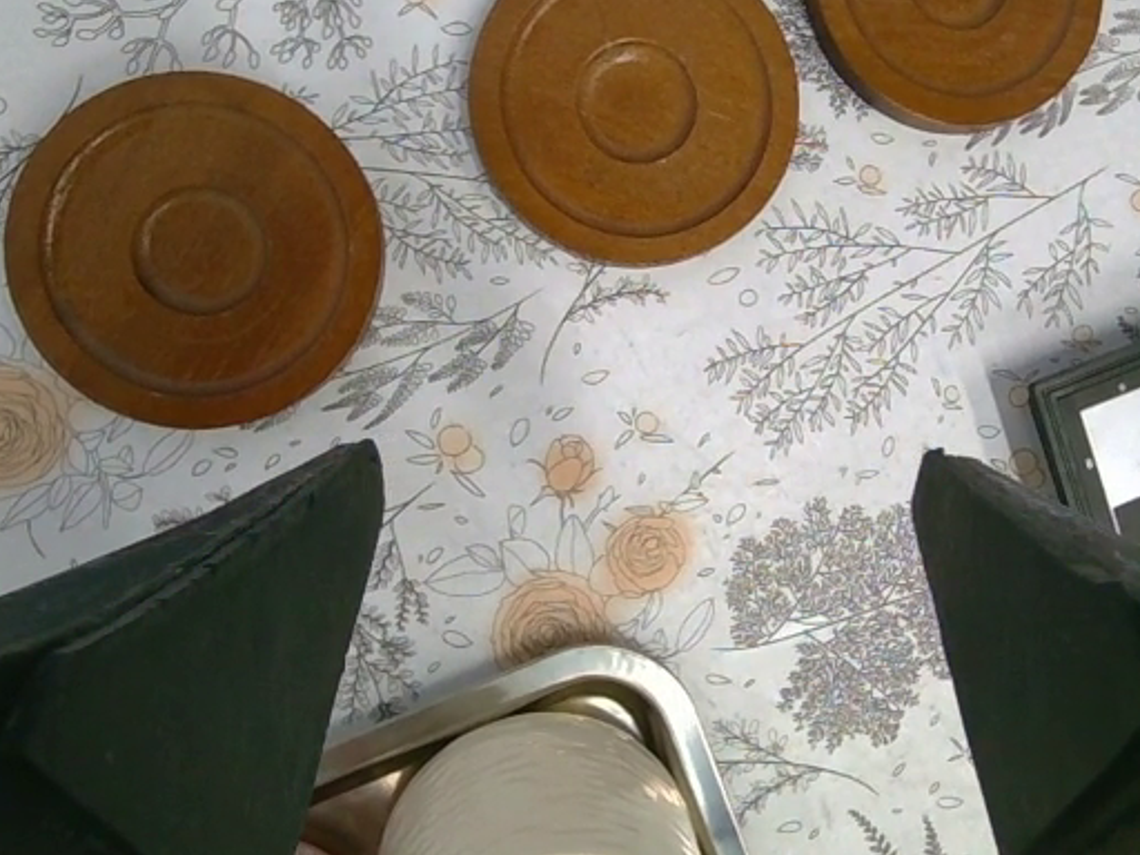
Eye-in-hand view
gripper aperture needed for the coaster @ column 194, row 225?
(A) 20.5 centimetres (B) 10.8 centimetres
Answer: B
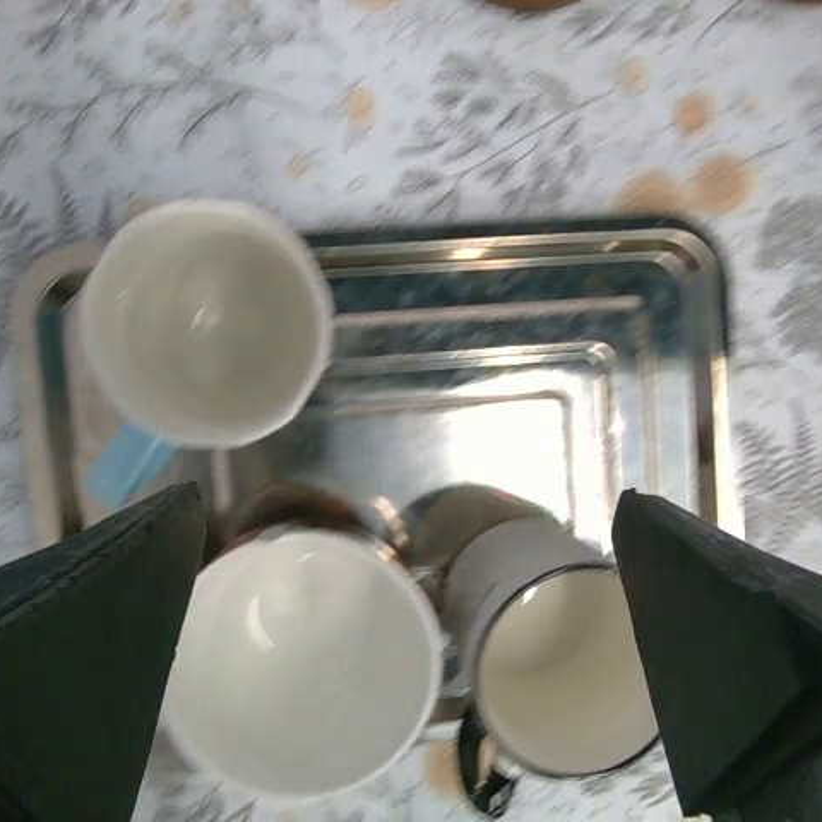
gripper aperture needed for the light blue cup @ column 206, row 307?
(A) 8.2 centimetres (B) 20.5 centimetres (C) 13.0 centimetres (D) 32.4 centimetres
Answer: A
